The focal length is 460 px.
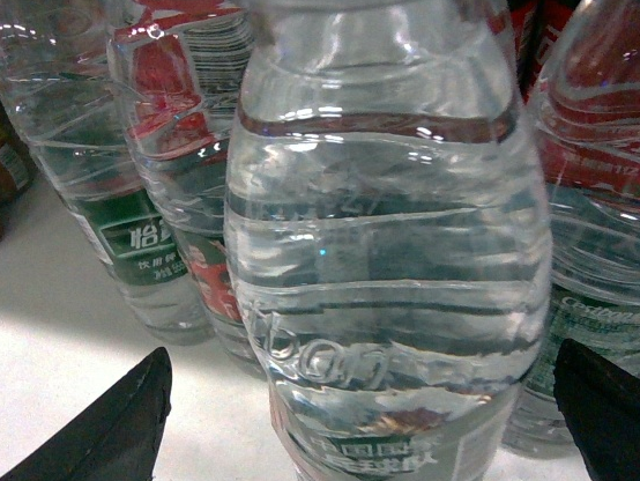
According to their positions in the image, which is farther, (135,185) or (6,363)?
(6,363)

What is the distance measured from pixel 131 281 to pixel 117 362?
7.2cm

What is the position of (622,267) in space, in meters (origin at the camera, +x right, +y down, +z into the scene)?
(0.078, 0.007, 0.119)

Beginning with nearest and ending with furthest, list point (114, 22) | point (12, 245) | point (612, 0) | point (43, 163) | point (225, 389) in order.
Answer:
point (612, 0) → point (114, 22) → point (43, 163) → point (225, 389) → point (12, 245)

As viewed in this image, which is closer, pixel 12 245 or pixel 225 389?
pixel 225 389

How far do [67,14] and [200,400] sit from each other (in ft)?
0.61

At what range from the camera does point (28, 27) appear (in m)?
0.16

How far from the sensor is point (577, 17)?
0.11 m

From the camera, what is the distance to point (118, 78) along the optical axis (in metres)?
0.14

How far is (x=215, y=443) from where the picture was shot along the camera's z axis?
0.740ft

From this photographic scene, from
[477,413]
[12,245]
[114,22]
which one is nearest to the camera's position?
[477,413]

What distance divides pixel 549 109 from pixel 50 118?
16.8cm

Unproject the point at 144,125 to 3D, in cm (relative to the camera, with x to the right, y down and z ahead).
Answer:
(-5.5, -3.6, 14.6)

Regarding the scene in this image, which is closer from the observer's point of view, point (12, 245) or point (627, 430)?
point (627, 430)

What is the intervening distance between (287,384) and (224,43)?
9.9 centimetres

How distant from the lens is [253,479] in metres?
0.21

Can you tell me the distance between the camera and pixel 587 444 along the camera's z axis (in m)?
0.09

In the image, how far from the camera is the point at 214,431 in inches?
9.06

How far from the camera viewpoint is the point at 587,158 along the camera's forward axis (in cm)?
11.1

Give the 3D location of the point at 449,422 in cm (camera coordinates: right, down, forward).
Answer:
(2.1, 2.9, 7.3)

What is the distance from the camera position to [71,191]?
191 millimetres

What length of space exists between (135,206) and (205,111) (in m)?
0.07
